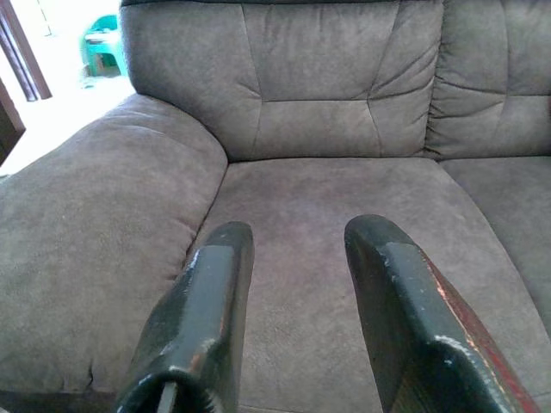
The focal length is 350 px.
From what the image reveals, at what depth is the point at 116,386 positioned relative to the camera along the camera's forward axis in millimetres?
357

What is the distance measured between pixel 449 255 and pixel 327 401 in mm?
259

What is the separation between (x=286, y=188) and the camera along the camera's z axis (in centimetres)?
64.6

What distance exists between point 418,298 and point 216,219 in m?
0.53

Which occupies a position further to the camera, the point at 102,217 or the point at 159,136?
the point at 159,136

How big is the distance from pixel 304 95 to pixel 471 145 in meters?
0.38

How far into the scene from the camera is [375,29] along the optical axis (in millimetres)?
691

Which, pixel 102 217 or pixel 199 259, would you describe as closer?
pixel 199 259

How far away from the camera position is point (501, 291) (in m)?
0.46

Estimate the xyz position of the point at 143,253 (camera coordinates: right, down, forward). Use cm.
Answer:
(-16.2, 6.5, 42.5)

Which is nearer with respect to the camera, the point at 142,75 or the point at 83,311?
the point at 83,311

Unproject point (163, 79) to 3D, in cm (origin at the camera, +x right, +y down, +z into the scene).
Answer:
(-23.0, -24.6, 71.1)

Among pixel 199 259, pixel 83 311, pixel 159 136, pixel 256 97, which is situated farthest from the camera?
pixel 256 97

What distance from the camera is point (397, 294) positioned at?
0.211 ft

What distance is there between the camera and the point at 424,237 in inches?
20.34

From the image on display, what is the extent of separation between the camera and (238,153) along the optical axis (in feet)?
2.48

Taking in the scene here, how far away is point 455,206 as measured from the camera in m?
0.59

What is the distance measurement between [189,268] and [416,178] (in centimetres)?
66.6

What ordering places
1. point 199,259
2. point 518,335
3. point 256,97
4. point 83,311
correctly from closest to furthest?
1. point 199,259
2. point 83,311
3. point 518,335
4. point 256,97

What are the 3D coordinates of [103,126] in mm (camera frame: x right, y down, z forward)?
(-309, -133, 624)

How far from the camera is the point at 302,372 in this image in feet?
1.30

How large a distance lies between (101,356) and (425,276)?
0.37 meters

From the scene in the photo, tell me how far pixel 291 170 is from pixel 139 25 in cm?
42.4
